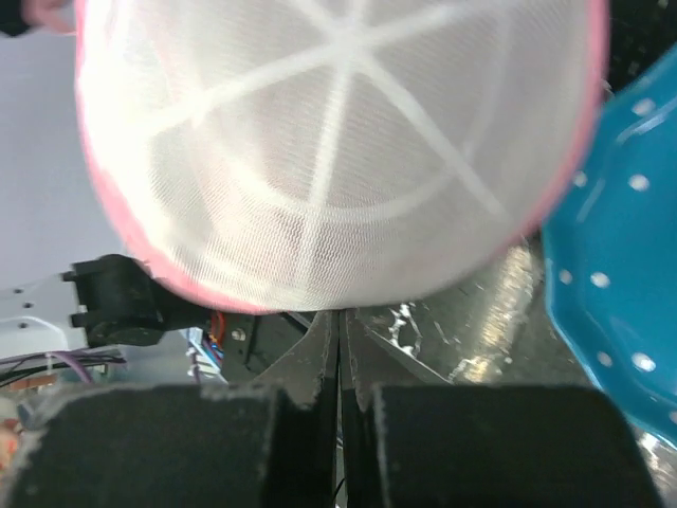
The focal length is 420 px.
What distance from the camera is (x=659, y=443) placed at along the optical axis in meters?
0.204

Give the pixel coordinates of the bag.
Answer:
[339, 138]

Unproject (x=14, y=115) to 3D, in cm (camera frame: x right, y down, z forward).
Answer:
(-44.4, -19.3, 55.4)

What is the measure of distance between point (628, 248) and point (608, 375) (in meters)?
0.063

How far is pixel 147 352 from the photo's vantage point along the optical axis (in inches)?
25.90

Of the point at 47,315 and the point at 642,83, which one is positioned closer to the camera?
the point at 642,83

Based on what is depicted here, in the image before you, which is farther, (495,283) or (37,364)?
(37,364)

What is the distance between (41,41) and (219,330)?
45.1cm

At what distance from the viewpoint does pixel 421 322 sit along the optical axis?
0.987 ft

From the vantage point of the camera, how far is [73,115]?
23.43 inches

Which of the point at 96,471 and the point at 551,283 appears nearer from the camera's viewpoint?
the point at 96,471

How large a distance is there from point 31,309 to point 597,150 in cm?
44.2

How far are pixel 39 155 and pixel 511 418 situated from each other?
2.410ft

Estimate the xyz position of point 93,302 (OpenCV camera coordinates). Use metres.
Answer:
(-0.234, 0.041, 0.386)

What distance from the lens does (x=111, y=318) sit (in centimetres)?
38.6

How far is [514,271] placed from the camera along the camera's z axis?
25.2cm

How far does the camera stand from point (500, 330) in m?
0.259

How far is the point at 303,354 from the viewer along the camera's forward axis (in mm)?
96
